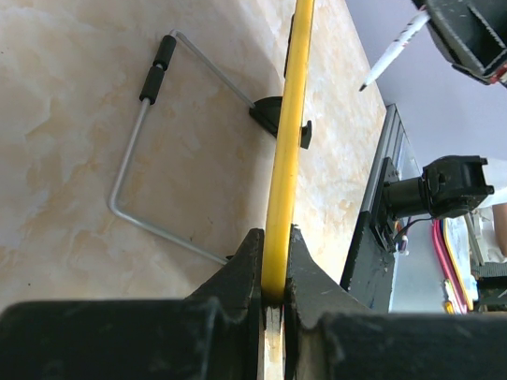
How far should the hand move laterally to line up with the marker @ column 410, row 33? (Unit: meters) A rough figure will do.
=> 0.10 m to the right
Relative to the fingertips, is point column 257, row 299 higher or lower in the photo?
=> lower
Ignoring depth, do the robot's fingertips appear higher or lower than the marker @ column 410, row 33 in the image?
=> lower
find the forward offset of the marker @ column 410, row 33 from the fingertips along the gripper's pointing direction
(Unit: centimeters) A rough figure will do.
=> 19 cm
